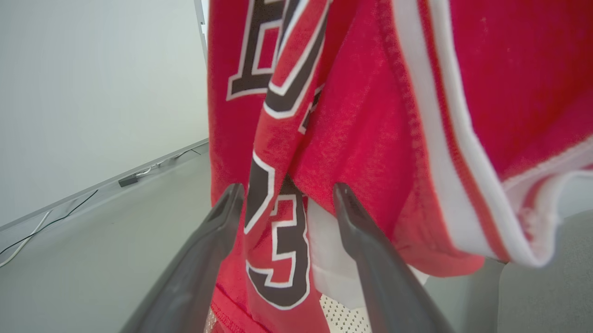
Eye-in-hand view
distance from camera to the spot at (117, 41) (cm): 50.3
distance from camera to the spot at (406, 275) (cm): 6.3
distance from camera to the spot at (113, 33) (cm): 49.0
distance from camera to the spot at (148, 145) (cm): 63.6
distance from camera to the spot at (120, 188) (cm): 66.1
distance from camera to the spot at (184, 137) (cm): 71.3
